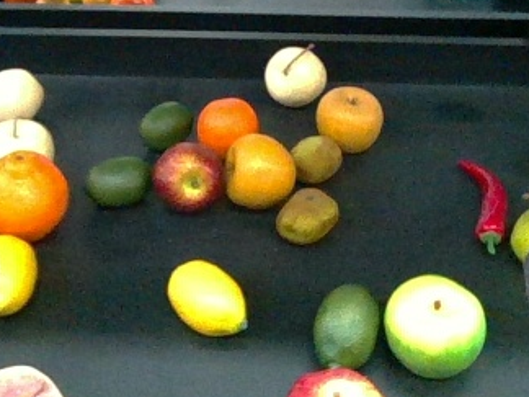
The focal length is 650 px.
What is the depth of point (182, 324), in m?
0.623
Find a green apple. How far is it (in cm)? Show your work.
Position in the image: (431, 325)
Endpoints: (398, 361), (469, 290)
Apparent size = √((469 - 398)² + (361 - 290)²) = 100 px
Real size ≈ 9.0 cm
Distance = focal length × real size / apparent size = 650 × 9.0 / 100 = 58.5 cm
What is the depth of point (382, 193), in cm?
79.2
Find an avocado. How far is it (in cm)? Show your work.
Position in the image: (348, 325)
Endpoints: (312, 326), (379, 326)
Apparent size = 379 - 312 = 67 px
Real size ≈ 5.9 cm
Distance = focal length × real size / apparent size = 650 × 5.9 / 67 = 57.2 cm
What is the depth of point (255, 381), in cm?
56.5
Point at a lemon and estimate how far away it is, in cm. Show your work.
Position in the image: (206, 298)
Endpoints: (176, 267), (240, 332)
Apparent size = √((240 - 176)² + (332 - 267)²) = 91 px
Real size ≈ 8.8 cm
Distance = focal length × real size / apparent size = 650 × 8.8 / 91 = 62.9 cm
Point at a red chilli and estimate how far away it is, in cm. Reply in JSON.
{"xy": [488, 203], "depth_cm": 74.3}
